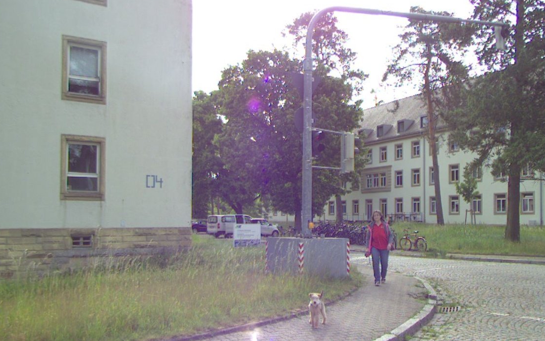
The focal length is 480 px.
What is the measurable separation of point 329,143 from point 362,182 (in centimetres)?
4062

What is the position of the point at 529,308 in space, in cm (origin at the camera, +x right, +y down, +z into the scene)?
(440, 228, 824)

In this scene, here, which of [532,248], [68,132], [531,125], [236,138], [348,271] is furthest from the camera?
[236,138]

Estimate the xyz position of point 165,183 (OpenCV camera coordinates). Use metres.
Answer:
(-4.25, 0.48, 19.06)

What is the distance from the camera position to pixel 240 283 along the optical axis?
834 cm

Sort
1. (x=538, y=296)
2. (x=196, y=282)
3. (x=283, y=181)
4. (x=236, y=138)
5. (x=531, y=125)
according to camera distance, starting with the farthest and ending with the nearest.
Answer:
(x=283, y=181), (x=236, y=138), (x=531, y=125), (x=538, y=296), (x=196, y=282)

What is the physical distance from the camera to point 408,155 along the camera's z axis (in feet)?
207

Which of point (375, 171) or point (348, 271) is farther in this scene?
point (375, 171)

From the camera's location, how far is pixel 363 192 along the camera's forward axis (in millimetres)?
70368

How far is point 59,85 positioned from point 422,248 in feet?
51.4

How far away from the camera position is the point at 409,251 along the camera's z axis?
21.0 metres

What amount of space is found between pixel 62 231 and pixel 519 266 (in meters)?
15.1

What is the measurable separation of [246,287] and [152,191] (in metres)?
11.3

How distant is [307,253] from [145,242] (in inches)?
388

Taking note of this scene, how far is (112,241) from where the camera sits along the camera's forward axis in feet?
58.4

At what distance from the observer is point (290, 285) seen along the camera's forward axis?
28.3 ft

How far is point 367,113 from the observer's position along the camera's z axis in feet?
260

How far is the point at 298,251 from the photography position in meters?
10.3

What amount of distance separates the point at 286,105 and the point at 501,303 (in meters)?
24.0

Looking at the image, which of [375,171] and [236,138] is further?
[375,171]

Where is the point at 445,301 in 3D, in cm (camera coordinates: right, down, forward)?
(349, 255, 970)

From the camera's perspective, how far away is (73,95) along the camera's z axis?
57.5 feet
